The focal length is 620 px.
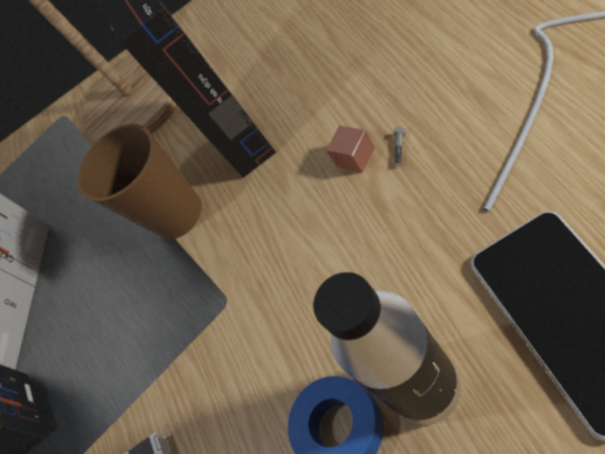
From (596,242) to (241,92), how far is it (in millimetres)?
374

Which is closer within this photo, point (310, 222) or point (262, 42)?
point (310, 222)

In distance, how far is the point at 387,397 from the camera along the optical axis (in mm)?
346

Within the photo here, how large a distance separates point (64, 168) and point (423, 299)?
44.6 centimetres

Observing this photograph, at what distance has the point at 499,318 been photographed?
0.417 m

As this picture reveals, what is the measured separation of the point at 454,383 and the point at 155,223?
292 mm

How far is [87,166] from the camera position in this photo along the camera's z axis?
53.3cm

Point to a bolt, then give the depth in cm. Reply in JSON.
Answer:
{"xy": [399, 136], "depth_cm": 51.5}

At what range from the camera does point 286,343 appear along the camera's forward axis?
47.5 cm

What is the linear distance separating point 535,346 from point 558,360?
16mm

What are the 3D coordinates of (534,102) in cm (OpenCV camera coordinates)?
(18.3, -9.8, 48.1)

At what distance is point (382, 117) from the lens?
1.778 ft

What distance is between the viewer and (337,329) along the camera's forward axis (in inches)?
11.15

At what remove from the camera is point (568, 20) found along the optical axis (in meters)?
0.505

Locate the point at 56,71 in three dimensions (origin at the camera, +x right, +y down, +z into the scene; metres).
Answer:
(-0.868, -0.548, 2.194)

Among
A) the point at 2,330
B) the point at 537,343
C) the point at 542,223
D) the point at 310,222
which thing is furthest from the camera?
the point at 2,330

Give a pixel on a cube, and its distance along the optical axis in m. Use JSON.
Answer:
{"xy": [351, 148], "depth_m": 0.505}

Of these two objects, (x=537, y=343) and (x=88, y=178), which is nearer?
(x=537, y=343)

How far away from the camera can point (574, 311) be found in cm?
39.1
